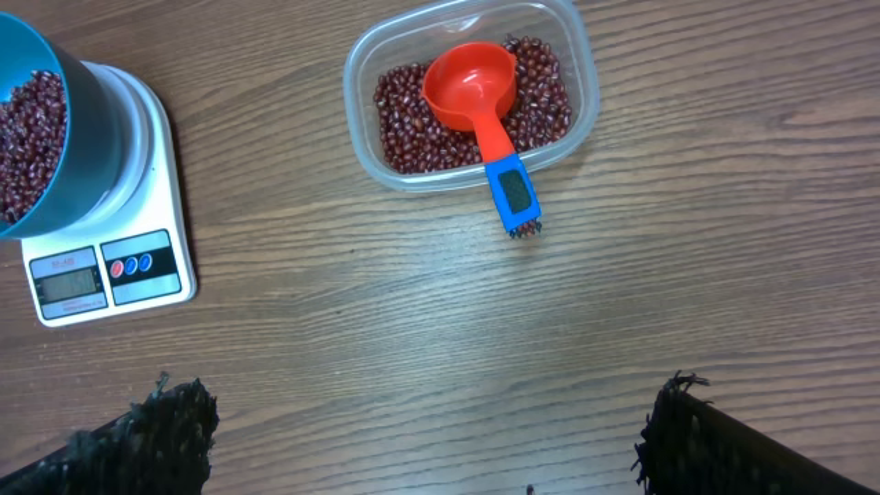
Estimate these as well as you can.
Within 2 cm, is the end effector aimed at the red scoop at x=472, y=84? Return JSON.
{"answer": false}
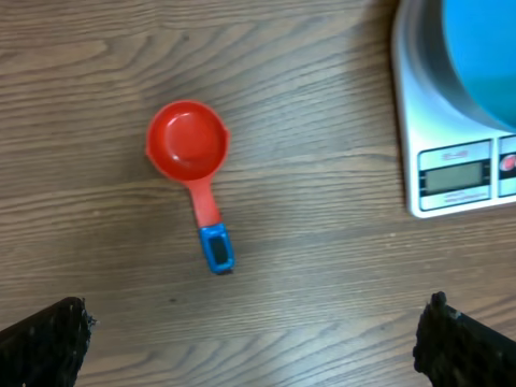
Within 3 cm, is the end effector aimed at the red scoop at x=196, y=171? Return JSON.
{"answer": false}
